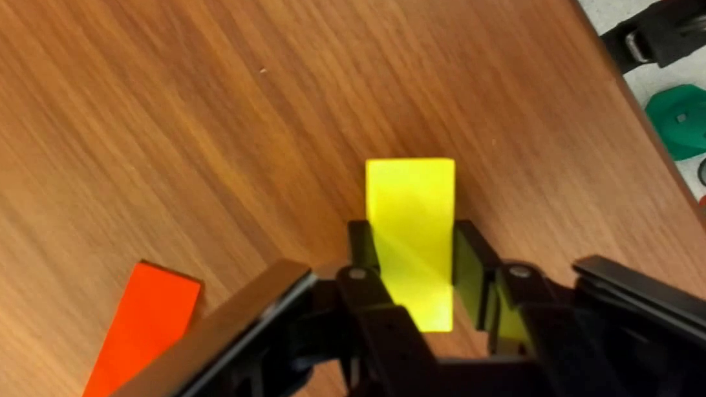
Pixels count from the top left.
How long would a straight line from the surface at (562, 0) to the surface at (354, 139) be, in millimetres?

87

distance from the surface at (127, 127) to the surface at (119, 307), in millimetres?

77

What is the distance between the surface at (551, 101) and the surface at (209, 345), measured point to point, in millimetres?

144

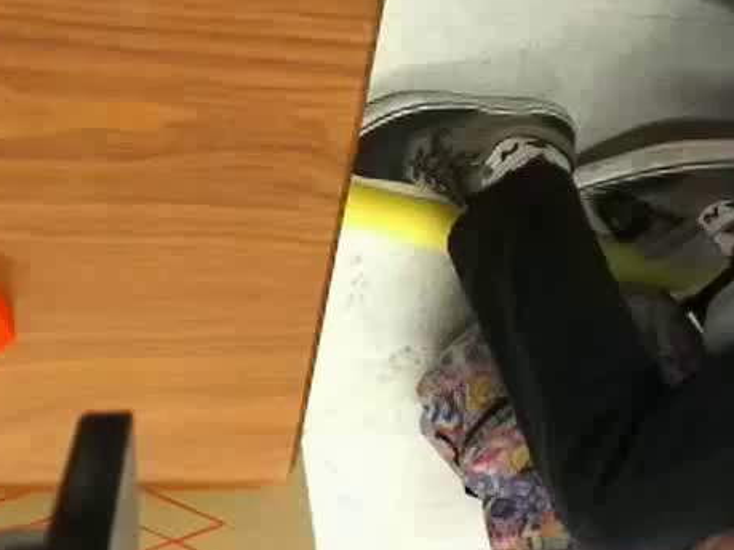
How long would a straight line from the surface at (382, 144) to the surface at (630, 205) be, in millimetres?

311

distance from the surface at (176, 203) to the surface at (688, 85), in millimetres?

1013

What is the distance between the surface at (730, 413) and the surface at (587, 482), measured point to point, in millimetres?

136

